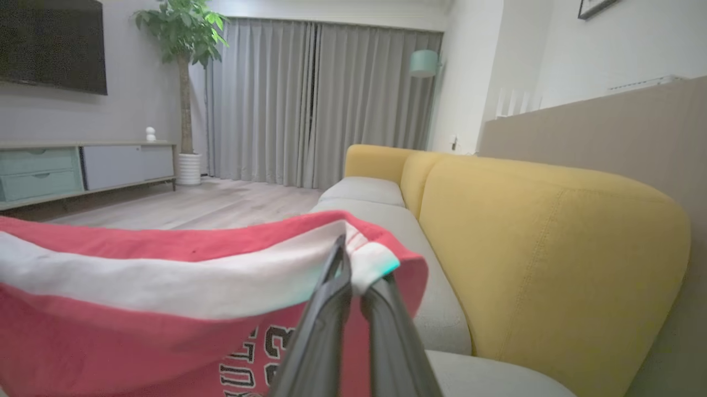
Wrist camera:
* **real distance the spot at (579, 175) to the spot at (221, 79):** 4.00 meters
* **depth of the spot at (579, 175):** 0.50 meters
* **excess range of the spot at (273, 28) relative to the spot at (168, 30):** 0.76 meters
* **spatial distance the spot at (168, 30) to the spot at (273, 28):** 1.21 meters
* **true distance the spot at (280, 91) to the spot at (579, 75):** 3.11 meters
